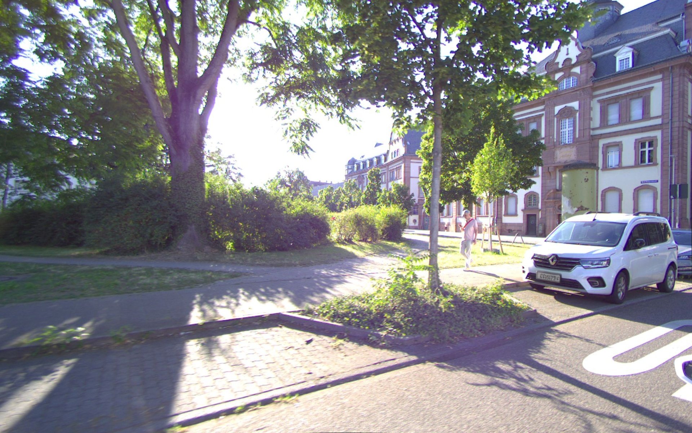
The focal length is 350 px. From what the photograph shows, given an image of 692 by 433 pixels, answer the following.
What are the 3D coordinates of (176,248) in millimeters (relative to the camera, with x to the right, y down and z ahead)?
(-5298, 872, 10911)

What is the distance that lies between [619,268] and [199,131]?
494 inches

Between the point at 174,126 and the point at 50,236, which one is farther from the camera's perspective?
the point at 50,236

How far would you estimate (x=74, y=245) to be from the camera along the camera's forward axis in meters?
13.5

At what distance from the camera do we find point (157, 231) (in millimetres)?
10926

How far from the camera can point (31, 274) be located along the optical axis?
6934 millimetres

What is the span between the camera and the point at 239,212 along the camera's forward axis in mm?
12013

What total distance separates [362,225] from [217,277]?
11807 millimetres

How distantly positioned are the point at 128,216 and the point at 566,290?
12023 mm

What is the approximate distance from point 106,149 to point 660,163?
134 ft

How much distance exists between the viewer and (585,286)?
22.7 ft

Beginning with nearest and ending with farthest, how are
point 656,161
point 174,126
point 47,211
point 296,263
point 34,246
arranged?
point 296,263
point 174,126
point 34,246
point 47,211
point 656,161

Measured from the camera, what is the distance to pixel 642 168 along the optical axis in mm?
32586

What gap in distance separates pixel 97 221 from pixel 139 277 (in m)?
5.79

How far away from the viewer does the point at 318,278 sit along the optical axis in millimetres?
7907

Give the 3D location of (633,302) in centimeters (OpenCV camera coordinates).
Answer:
(559, 156, 695)

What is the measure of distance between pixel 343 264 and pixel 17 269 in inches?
294

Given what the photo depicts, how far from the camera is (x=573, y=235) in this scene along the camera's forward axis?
9.19 m

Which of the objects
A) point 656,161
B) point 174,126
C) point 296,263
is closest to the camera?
point 296,263

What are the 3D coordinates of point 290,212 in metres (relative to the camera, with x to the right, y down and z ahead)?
(-2.27, -0.24, 13.82)

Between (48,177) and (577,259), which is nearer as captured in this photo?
(577,259)

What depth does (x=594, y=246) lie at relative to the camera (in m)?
7.16

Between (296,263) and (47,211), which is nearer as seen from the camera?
(296,263)
